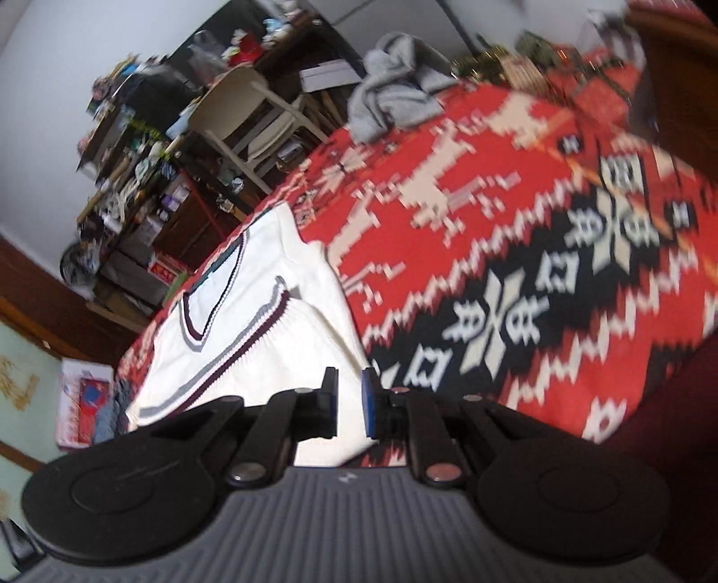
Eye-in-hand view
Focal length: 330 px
The pale wooden chair at (242, 116): how much farther than the crumpled grey garment at (395, 98)?
[A] 0.738 m [B] 0.418 m
A
In this picture, how far from the camera is the spot at pixel (400, 51)?
[A] 0.340 m [B] 0.105 m [C] 0.058 m [D] 0.189 m
A
How far is the blanket at (516, 202) from where the picture was taken?
[A] 0.195 m [B] 0.365 m [C] 0.683 m [D] 0.104 m
A
Give me the direct distance from the spot at pixel (299, 377) to the crumpled grey garment at (395, 98).
[A] 0.193 m [B] 0.326 m
B
Checking: how far is the pale wooden chair at (242, 116) from the spot at pixel (333, 59)?
[A] 0.322 m [B] 0.627 m [C] 1.223 m [D] 0.165 m
B
Please tell me the depth of the spot at pixel (523, 164) as seen from the camera.
[A] 0.206 m [B] 0.293 m
A
